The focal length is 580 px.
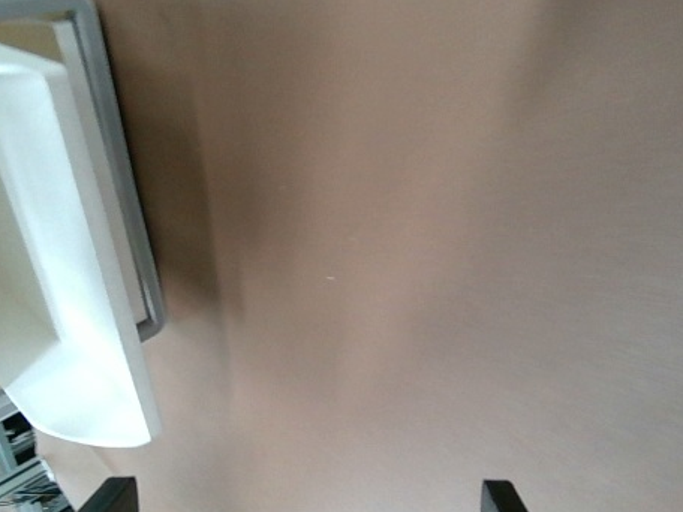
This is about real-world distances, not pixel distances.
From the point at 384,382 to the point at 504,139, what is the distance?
0.164 metres

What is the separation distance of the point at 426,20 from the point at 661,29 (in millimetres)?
86

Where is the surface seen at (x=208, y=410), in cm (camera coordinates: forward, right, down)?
(53.5, -12.4, 14.5)

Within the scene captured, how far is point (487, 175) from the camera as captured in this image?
235 mm

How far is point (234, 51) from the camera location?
31.9 centimetres

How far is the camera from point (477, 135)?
0.232 metres

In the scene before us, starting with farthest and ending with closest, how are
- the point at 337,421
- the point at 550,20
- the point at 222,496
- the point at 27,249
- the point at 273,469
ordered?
the point at 222,496 > the point at 273,469 > the point at 27,249 > the point at 337,421 > the point at 550,20

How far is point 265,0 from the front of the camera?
0.289 m

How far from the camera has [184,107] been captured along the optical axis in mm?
373

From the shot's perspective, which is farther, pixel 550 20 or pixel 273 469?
pixel 273 469

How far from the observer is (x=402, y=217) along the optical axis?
0.277 meters

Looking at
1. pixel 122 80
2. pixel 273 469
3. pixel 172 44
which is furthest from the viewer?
pixel 273 469

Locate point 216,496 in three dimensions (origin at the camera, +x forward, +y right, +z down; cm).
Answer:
(61.1, -13.5, 26.0)

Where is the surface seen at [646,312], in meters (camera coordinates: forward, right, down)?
(0.208, 0.111, 0.021)

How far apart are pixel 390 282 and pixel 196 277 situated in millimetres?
205

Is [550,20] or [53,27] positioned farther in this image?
[53,27]

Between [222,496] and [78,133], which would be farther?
[222,496]

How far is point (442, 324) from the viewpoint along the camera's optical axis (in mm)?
283

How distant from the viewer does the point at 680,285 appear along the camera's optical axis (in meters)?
0.196

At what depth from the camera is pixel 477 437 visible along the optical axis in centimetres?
29.5

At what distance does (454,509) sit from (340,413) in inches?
3.68

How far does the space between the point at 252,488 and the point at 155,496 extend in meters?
0.336

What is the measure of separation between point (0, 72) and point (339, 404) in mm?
263
